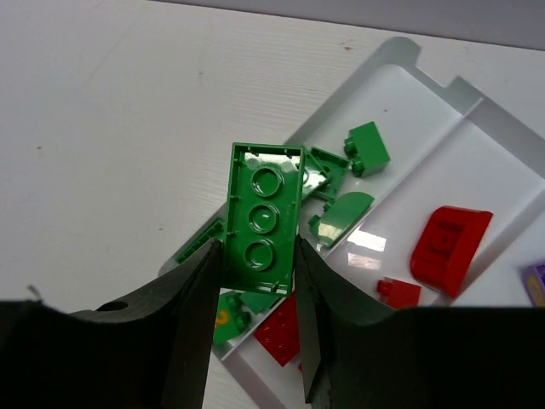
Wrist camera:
The arm must reach the smooth red curved brick seen at (450, 247), starting from the glossy green rectangular plastic brick seen at (263, 214); which direction across the image is that, right or left?
right
Suppose this picture is shown in an ordinary, unmirrored preview. Does the glossy green rectangular plastic brick seen at (263, 214) appear on the right or left side of the smooth red curved brick seen at (450, 247)?
left
Facing the lens head-on, would the white thin-walled plastic tray seen at (473, 103) be off to your right or left?
left
Suppose you skip the smooth red curved brick seen at (450, 247) except when it is farther from the camera than the glossy green rectangular plastic brick seen at (263, 214). Do you skip the smooth red curved brick seen at (450, 247)?
no
